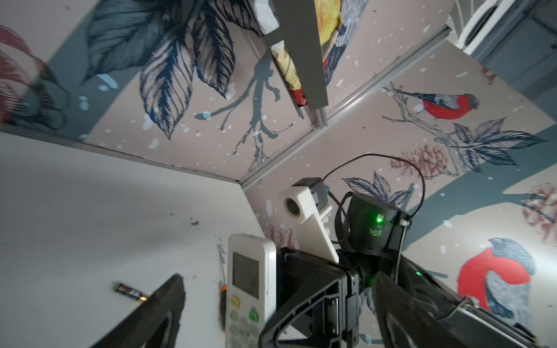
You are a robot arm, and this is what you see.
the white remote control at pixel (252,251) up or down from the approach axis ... Down.
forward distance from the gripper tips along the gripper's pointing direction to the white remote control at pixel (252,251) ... 5.2 cm.
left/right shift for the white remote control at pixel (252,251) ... Left by 1.9 cm.
